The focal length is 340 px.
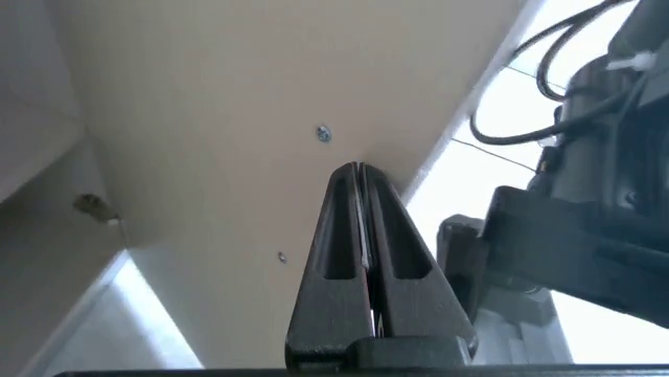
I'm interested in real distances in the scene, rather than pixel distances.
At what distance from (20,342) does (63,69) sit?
43.1cm

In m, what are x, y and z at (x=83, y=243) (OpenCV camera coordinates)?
(-0.480, 0.095, 0.648)

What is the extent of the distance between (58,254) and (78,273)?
5.2 cm

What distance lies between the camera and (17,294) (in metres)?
0.563

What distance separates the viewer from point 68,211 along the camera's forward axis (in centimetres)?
61.3

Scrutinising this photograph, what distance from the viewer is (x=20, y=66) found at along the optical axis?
40.8 cm

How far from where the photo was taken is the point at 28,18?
36.4 centimetres

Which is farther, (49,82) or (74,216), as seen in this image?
(74,216)

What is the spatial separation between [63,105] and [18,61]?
6.3cm

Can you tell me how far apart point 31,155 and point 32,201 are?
0.851 feet

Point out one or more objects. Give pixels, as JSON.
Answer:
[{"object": "beige panel", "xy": [209, 105]}]

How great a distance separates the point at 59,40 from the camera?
1.249 ft

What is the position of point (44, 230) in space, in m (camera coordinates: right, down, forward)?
(-0.543, 0.070, 0.635)

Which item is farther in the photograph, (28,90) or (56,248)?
(56,248)

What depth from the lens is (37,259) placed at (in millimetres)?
605

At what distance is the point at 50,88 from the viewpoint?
16.95 inches

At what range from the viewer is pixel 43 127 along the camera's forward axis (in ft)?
1.451

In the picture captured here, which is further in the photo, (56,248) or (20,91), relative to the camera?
(56,248)
